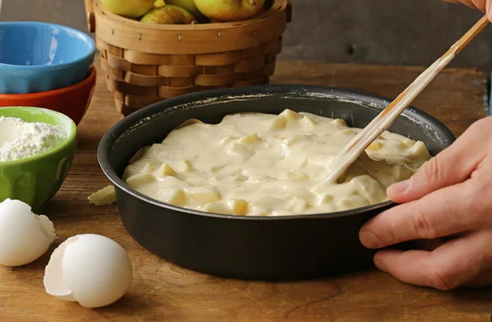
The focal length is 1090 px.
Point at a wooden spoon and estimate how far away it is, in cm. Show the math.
Location: (398, 106)
Edges: (326, 179), (487, 19)
Span in the image = √((487 − 326)² + (179 − 19)²) = 227 px
Real span ≈ 15.3 cm
Depth = focal length × real span / span in the image = 1090 × 15.3 / 227 = 73.5 cm
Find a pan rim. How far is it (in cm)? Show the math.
Location: (238, 93)
Edges: (97, 150), (449, 130)
Span in the image = √((449 − 97)² + (150 − 130)²) = 353 px
Real span ≈ 26.7 cm
Depth = focal length × real span / span in the image = 1090 × 26.7 / 353 = 82.4 cm
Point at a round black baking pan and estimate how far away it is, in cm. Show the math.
Location: (252, 233)
Edges: (117, 198), (452, 142)
Span in the image = √((452 − 117)² + (198 − 142)²) = 340 px
Real span ≈ 21.9 cm
Depth = focal length × real span / span in the image = 1090 × 21.9 / 340 = 70.2 cm
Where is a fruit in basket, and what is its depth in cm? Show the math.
Location: (168, 15)
Edges: (143, 16), (193, 16)
Span in the image = 193 − 143 = 50 px
Real span ≈ 4.2 cm
Depth = focal length × real span / span in the image = 1090 × 4.2 / 50 = 91.6 cm
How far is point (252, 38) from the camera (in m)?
0.900
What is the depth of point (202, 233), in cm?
68.6
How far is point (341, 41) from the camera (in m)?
1.164
